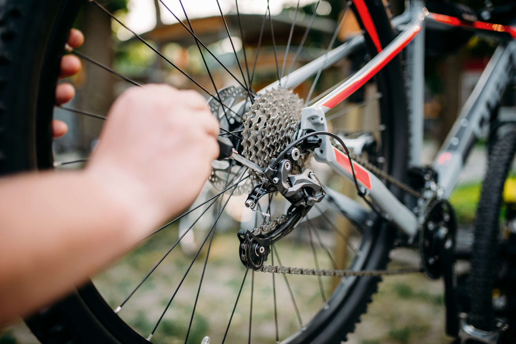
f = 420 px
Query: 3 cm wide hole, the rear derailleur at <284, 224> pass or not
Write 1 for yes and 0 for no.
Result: 0
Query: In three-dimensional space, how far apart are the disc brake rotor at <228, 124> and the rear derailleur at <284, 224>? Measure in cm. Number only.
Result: 16.1
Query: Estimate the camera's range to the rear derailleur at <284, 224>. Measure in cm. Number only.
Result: 56.5
